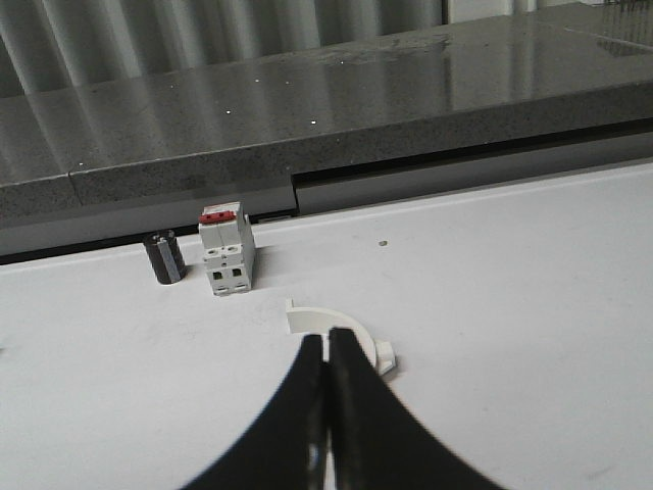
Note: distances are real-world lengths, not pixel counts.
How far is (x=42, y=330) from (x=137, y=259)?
12.0 cm

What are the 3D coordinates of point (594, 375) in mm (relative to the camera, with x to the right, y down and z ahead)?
(172, 90, 322)

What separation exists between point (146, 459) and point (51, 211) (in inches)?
13.78

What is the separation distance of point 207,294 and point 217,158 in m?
0.151

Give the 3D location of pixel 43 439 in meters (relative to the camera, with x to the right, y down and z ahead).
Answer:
(-0.190, 0.140, 0.344)

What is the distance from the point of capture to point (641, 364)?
1.058 feet

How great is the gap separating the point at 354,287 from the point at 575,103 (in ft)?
1.020

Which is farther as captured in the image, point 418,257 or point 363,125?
point 363,125

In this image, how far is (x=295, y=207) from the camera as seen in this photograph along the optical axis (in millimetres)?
586

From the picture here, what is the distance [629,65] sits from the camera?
23.06 inches

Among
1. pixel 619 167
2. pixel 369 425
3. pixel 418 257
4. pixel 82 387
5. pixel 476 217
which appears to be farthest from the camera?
pixel 619 167

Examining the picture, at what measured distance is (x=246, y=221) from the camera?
0.489 metres

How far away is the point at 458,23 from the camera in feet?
3.383

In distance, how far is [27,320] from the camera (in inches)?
18.81

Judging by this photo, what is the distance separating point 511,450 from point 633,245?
0.816 feet

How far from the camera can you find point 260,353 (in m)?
0.387

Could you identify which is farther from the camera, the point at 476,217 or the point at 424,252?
the point at 476,217

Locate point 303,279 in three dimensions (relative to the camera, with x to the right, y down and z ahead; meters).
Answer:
(-0.018, 0.043, 0.468)

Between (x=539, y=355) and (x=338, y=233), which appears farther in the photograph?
(x=338, y=233)

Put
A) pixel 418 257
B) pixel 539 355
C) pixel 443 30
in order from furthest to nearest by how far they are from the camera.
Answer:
pixel 443 30 > pixel 418 257 > pixel 539 355

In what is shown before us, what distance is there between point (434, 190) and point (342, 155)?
12.1cm

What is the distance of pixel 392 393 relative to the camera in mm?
83

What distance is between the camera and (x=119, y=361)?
0.404 meters
